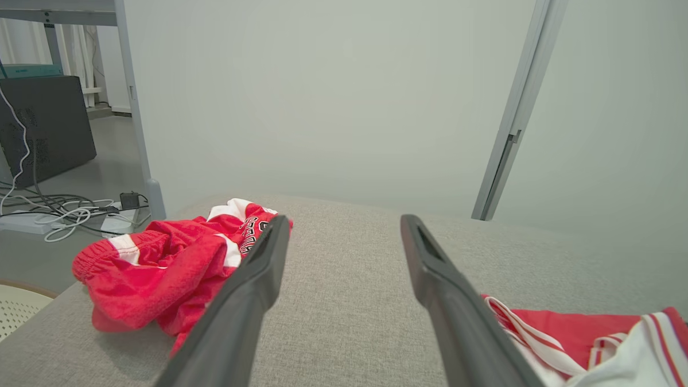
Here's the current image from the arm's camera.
Operator: Which is further into the scene, the computer tower near (38,127) or the spot at pixel (341,225)? Reply in plain English.
Robot: The computer tower near (38,127) is the more distant one.
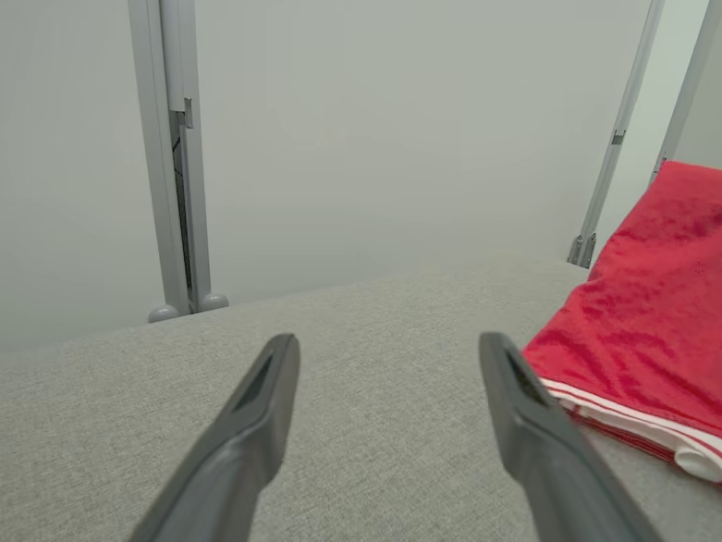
Operator: Which is further into the scene, the spot at pixel (463,417) or the spot at pixel (350,523)? Reply in plain English.
Robot: The spot at pixel (463,417) is the more distant one.
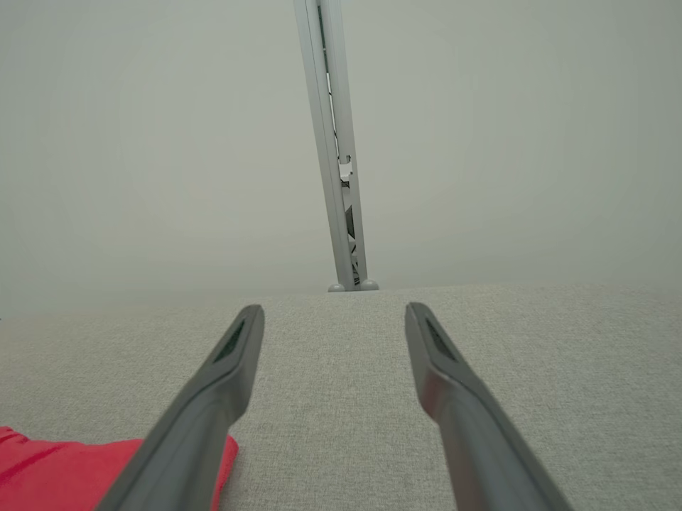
Operator: Which is further into the scene, the spot at pixel (590,272) or the spot at pixel (669,79)? Reply in plain English.
Robot: The spot at pixel (590,272) is the more distant one.
